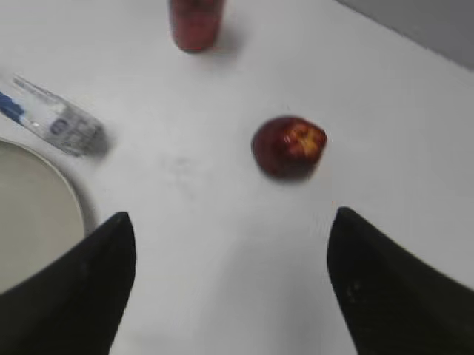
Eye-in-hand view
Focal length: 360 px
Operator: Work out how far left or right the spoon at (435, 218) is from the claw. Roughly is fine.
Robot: not in view
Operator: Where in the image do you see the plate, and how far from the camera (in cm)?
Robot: (22, 214), 38 cm
